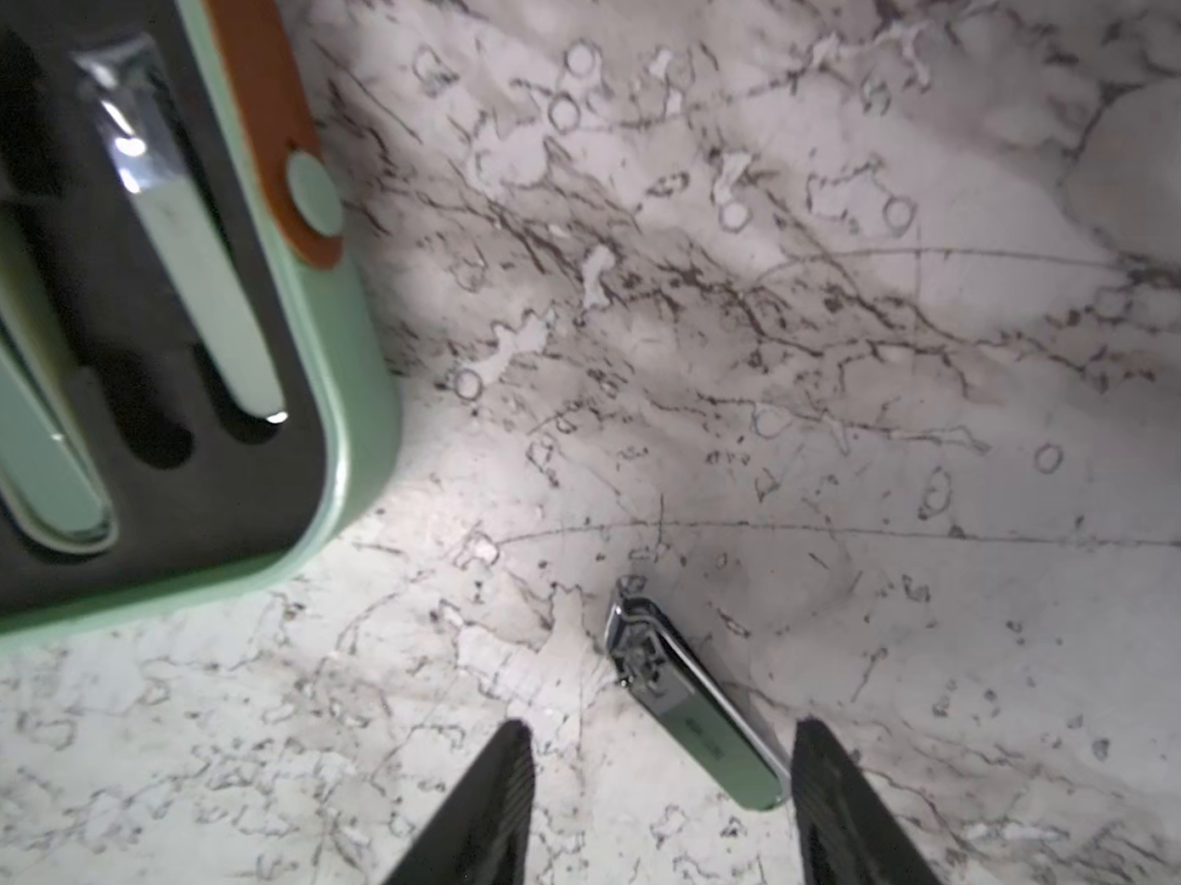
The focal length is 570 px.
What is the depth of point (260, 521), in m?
0.098
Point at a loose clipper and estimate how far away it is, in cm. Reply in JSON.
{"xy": [691, 700], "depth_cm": 11.1}
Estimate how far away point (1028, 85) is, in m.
0.099
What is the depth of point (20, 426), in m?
0.093
